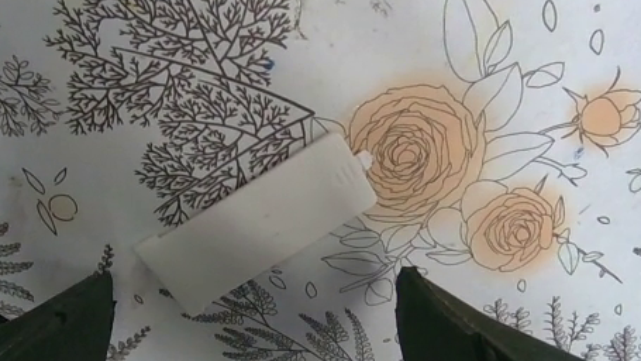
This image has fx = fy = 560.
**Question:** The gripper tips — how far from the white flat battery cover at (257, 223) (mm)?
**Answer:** 17 mm

